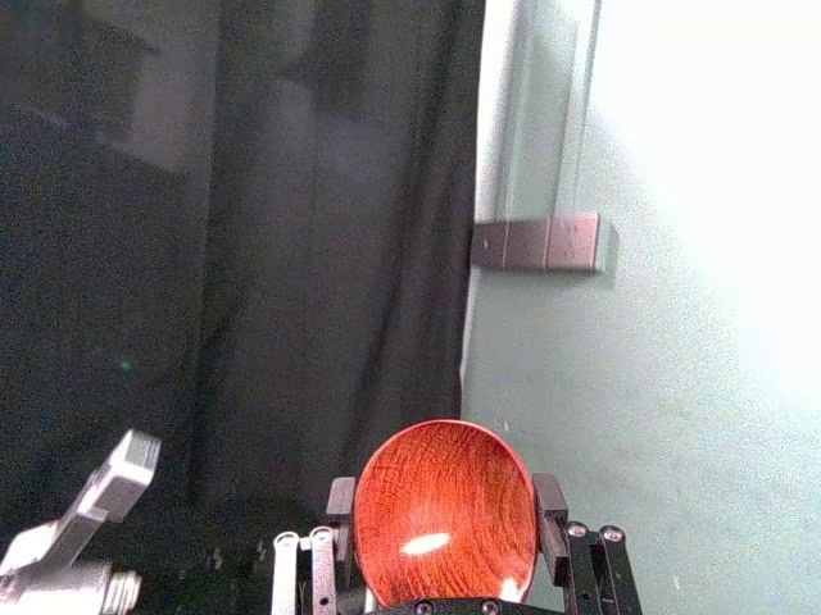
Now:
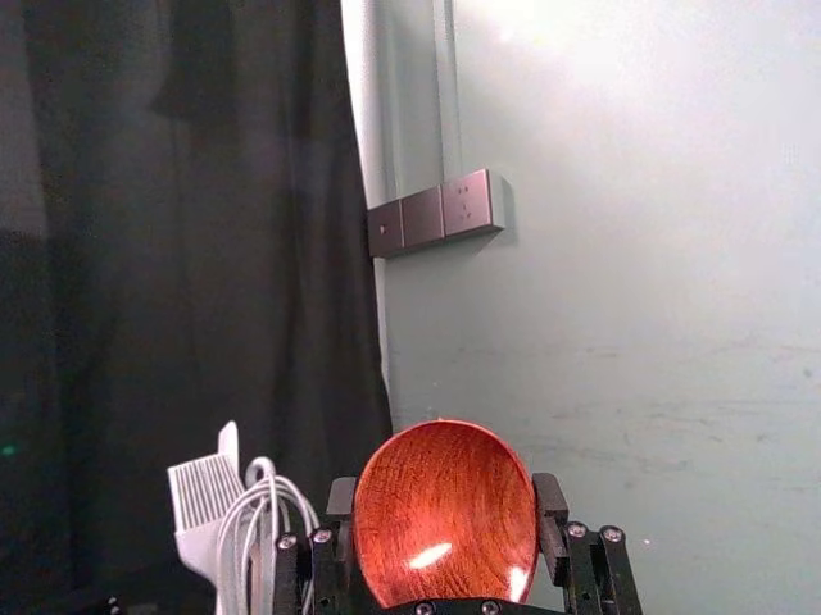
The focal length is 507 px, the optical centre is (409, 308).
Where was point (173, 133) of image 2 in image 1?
[323, 132]
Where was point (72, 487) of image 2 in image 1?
[195, 422]
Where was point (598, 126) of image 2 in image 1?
[718, 200]
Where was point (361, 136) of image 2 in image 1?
[483, 153]
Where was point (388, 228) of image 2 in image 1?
[491, 245]
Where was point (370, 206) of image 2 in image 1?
[477, 221]
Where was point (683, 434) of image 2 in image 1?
[732, 501]
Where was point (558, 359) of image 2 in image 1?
[628, 403]
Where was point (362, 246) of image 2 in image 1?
[463, 255]
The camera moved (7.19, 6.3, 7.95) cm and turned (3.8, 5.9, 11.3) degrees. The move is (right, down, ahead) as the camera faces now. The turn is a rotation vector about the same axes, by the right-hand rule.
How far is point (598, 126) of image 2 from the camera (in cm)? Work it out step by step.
Match in image 1: (718, 200)
Lens distortion: small
With the camera's turn undone = (718, 200) rotated by (-3.8, -5.9, -11.3) degrees = (625, 190)
Shift in y = 190 - 126 = 64 px
Pixels from centre = 190 - 308 = -118 px
Depth = (focal length · move down - pixels from centre · move ahead) / shift = (507 · 6.3 - (-118) · 7.95) / 64 = (3194.1 - (-938.1)) / 64 = 4132.2 / 64 = 64.6 cm
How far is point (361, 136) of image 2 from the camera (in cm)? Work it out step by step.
Match in image 1: (483, 153)
Lens distortion: small
With the camera's turn undone = (483, 153) rotated by (-3.8, -5.9, -11.3) degrees = (402, 184)
Shift in y = 184 - 136 = 48 px
Pixels from centre = 184 - 308 = -124 px
Depth = (focal length · move down - pixels from centre · move ahead) / shift = (507 · 6.3 - (-124) · 7.95) / 48 = (3194.1 - (-985.8)) / 48 = 4179.9 / 48 = 87.1 cm
